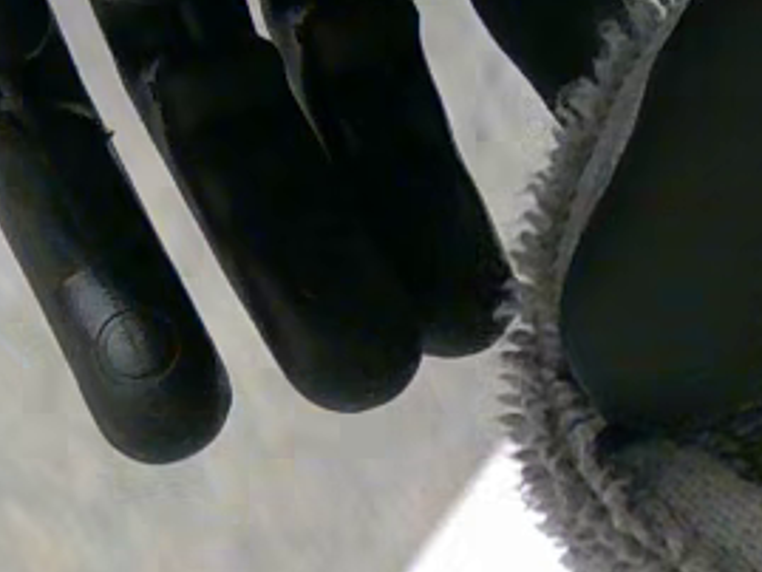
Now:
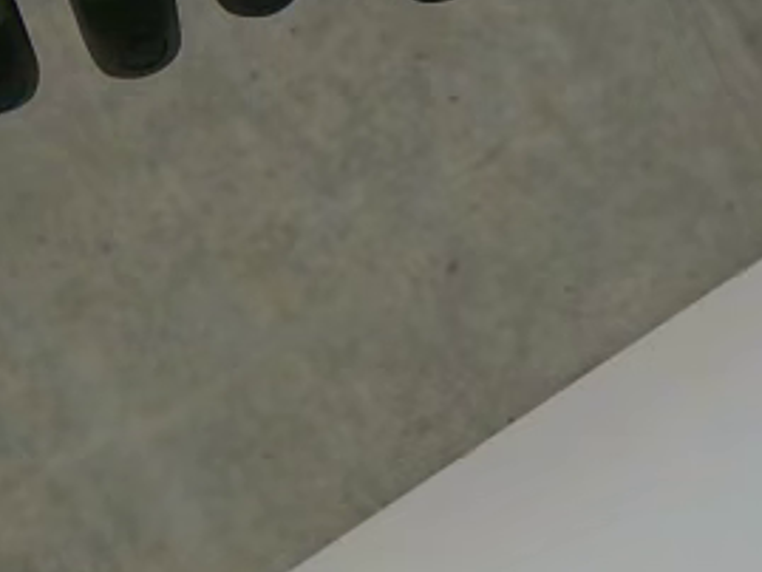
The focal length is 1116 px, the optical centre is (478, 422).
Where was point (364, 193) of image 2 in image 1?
[145, 521]
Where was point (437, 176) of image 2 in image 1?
[207, 481]
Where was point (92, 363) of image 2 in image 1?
out of view
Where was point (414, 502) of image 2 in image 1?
out of view
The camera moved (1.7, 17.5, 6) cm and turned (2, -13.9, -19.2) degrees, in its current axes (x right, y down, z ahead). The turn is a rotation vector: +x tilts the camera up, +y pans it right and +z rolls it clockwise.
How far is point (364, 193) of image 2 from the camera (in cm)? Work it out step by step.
Match in image 1: (145, 521)
Lens distortion: small
Without the rotation = (145, 521) rotated by (-2, 13.9, 19.2) degrees = (400, 488)
Parallax in y = 488 - 193 = 295 px
Pixels from centre = 488 - 422 = 66 px
Depth = (focal length * move down - pixels from centre * move ahead) / parallax = (1116 * 17.5 - 66 * 6) / 295 = (19530 - 396) / 295 = 19134 / 295 = 64.9 cm
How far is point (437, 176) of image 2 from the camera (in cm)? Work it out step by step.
Match in image 1: (207, 481)
Lens distortion: small
Without the rotation = (207, 481) rotated by (-2, 13.9, 19.2) degrees = (467, 472)
Parallax in y = 472 - 176 = 296 px
Pixels from centre = 472 - 422 = 50 px
Depth = (focal length * move down - pixels from centre * move ahead) / parallax = (1116 * 17.5 - 50 * 6) / 296 = (19530 - 300) / 296 = 19230 / 296 = 65.0 cm
